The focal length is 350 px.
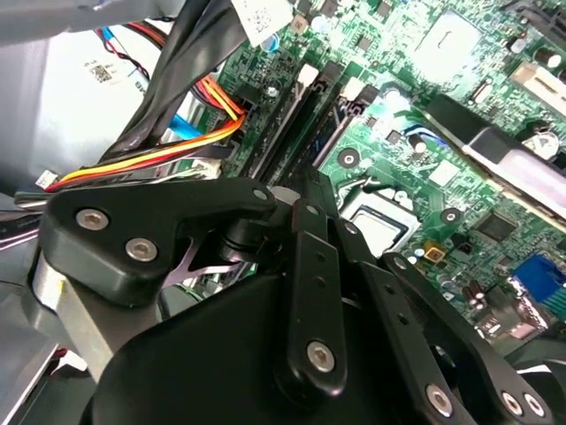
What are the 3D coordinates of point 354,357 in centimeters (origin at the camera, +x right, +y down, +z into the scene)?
(1.6, 3.3, 7.8)

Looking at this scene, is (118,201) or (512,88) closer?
(118,201)

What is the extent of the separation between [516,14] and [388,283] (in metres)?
0.141

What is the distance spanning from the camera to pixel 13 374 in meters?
0.185

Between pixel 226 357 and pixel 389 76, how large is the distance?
0.502 ft

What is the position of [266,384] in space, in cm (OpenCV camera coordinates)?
(-0.3, 3.1, 6.3)

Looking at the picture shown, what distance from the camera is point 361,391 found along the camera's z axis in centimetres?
7.0

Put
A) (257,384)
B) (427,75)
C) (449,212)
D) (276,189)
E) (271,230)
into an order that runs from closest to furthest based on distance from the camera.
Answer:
(257,384) → (271,230) → (276,189) → (427,75) → (449,212)

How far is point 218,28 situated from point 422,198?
0.154m

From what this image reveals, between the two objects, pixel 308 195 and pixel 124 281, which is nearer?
pixel 124 281

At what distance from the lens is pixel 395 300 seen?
0.093 meters

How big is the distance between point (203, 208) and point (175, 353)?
0.046 metres

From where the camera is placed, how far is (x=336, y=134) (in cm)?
17.0

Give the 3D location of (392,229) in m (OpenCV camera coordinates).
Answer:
(0.067, 0.012, 0.212)

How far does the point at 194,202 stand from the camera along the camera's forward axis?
0.322 ft

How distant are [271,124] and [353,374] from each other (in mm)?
128

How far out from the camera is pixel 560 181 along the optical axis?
120 mm

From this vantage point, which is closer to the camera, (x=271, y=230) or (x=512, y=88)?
(x=271, y=230)

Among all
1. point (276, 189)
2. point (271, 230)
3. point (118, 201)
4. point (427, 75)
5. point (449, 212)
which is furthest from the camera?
point (449, 212)

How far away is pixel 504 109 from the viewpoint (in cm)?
17.6

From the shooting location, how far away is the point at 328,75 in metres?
0.152

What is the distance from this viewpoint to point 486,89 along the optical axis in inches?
6.64

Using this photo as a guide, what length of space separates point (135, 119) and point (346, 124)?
0.318 feet
